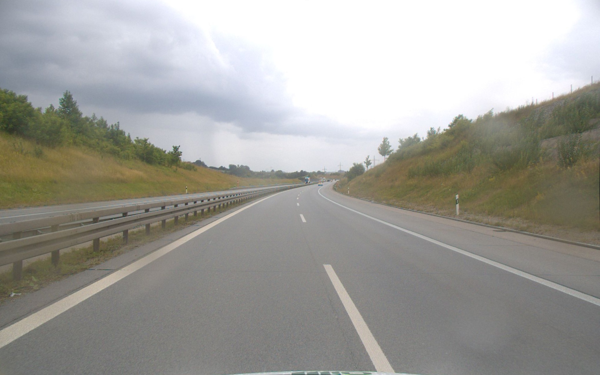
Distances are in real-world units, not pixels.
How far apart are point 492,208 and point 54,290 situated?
21.9 metres

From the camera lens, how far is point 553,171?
2552 cm

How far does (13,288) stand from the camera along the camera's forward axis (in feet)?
23.3

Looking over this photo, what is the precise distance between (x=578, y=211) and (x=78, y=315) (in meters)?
18.1

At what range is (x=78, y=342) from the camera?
16.0 feet

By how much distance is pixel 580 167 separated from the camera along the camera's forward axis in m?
23.7

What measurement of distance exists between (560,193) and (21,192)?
36.2 metres

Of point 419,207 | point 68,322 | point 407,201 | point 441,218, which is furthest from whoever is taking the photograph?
point 407,201

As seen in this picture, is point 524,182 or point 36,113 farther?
point 36,113

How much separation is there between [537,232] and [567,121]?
2321 cm

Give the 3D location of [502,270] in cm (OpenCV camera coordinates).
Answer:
(376, 155, 958)

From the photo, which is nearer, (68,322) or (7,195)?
(68,322)

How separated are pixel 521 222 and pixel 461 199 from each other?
39.5 ft

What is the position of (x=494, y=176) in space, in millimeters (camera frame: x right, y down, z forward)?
(11467, -480, 30558)

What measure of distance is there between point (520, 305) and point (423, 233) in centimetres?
1048

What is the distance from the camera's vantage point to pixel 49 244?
849 cm

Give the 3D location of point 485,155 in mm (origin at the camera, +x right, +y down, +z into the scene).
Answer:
(13777, -2126, 38492)

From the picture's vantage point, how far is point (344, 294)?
7.20 meters

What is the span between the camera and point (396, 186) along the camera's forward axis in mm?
57542

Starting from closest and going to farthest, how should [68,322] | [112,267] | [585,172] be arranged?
[68,322] < [112,267] < [585,172]

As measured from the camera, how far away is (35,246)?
8.03 metres

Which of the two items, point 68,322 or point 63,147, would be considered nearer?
point 68,322

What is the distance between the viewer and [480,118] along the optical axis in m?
70.1
